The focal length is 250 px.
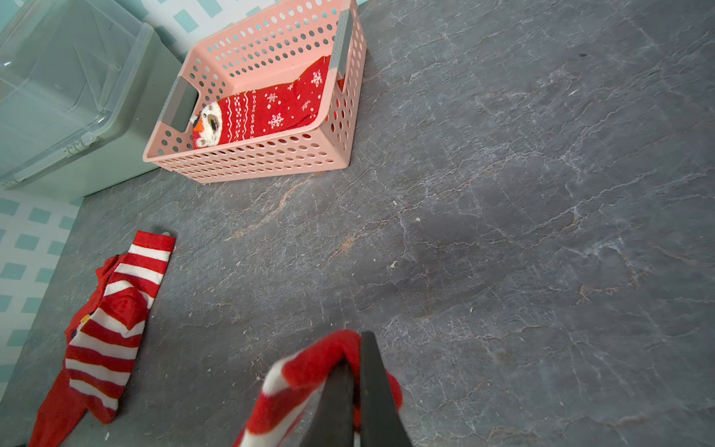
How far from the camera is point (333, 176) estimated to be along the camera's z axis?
310 mm

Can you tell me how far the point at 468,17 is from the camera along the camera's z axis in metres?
0.31

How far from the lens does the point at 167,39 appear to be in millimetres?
473

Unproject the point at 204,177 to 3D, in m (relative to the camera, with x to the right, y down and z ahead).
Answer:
(-0.236, -0.066, 0.380)

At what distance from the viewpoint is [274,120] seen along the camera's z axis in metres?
0.34

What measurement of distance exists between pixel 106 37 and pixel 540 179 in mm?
610

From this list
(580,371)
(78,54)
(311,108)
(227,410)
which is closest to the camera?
(580,371)

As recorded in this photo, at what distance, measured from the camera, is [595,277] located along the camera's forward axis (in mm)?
187

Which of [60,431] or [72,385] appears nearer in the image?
[72,385]

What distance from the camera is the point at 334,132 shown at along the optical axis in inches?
10.26

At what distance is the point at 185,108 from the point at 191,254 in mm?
217

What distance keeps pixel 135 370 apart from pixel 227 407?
0.574 ft

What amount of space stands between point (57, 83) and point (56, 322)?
39.9 cm

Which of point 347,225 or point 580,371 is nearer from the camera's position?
point 580,371

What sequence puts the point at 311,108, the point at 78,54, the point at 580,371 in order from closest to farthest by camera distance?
the point at 580,371 < the point at 311,108 < the point at 78,54

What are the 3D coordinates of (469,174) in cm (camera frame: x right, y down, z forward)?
(10.8, -4.5, 24.6)

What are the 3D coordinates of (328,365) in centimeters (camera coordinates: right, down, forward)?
(-1.0, 4.5, 8.7)

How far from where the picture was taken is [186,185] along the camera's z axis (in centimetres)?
43.0

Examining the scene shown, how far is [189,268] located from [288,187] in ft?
0.60

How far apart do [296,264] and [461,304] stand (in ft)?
0.58

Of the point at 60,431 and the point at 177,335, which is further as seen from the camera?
the point at 60,431

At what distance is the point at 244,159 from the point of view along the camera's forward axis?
30.5cm

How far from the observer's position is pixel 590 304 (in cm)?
18.3
